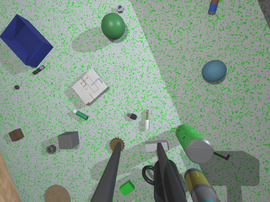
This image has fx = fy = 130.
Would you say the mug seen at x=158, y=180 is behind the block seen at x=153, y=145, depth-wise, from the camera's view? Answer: No
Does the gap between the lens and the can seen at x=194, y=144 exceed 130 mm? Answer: Yes
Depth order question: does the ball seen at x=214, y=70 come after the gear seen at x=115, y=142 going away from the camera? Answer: No
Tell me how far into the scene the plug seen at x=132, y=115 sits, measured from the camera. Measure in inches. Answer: About 15.9 in
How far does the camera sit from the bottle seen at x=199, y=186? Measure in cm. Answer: About 32.1 cm
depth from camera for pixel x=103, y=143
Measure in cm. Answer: About 43.2 cm
